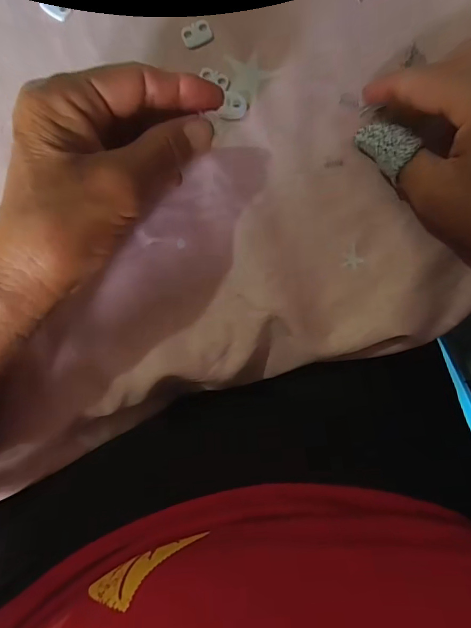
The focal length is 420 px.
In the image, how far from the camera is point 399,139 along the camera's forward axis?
9.11 inches

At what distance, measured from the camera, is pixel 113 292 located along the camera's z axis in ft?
0.793

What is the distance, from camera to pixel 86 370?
0.244 m

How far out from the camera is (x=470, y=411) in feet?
1.953

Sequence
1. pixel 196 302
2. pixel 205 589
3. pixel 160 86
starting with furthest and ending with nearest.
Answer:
pixel 196 302
pixel 160 86
pixel 205 589

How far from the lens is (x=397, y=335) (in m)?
0.245

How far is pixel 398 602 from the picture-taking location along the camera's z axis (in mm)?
148

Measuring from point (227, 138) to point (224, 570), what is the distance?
0.225 meters

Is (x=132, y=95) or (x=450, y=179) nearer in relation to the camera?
(x=132, y=95)

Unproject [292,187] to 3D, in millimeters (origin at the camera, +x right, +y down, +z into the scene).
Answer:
(35, -77, 253)

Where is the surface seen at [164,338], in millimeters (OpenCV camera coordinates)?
(-42, 14, 243)

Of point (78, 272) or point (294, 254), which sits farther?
point (294, 254)

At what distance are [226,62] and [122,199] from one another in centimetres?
14.0

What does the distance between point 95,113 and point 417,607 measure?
0.231 meters

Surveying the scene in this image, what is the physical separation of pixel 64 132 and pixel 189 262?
0.099m

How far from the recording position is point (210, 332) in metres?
0.246

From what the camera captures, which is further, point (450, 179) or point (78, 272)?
point (450, 179)

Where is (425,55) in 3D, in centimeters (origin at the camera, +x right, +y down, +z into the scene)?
(11.9, -16.2, 26.0)

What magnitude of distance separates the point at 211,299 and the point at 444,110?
155 millimetres

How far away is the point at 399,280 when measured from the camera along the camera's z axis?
0.243 metres

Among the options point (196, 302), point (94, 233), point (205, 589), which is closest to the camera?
point (205, 589)

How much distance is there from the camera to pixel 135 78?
7.29 inches
